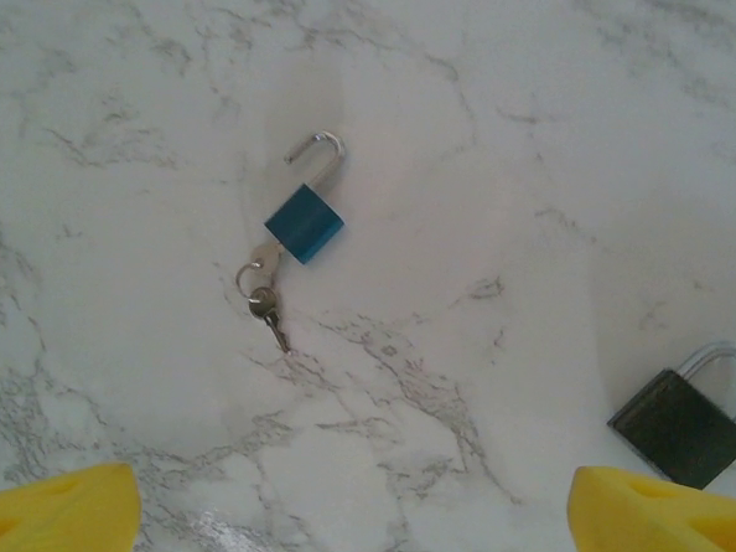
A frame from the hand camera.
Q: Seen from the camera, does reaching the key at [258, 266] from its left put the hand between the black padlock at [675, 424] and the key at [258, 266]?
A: no
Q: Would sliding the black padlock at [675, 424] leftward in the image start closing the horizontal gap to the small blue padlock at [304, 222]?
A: yes
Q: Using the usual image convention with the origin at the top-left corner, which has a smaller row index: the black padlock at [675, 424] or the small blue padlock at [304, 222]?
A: the small blue padlock
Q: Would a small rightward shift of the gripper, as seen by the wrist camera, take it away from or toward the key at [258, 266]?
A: away from
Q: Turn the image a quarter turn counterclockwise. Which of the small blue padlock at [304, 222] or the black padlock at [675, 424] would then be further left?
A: the small blue padlock
